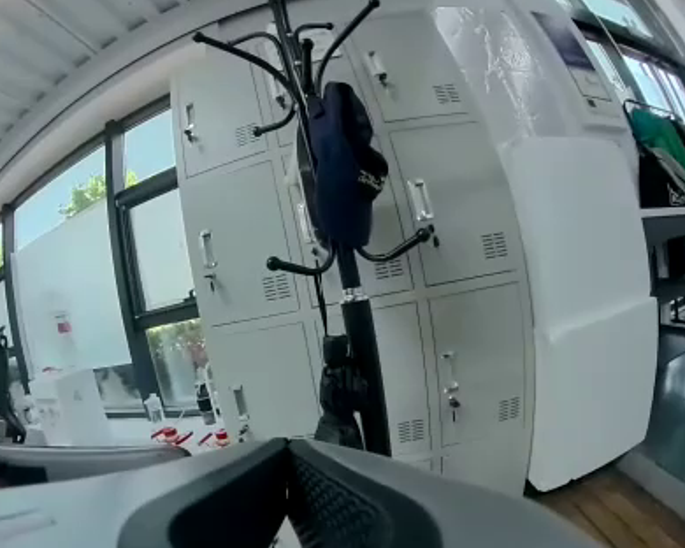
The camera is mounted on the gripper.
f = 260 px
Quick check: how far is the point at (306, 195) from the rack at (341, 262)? About 0.123 metres, straight-line.
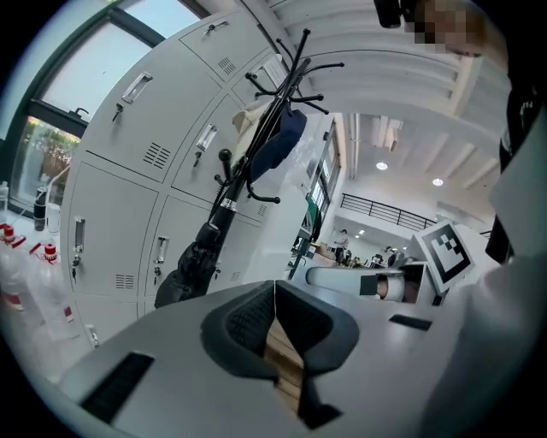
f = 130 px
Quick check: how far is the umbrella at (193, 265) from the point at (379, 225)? About 6.653 metres, straight-line.
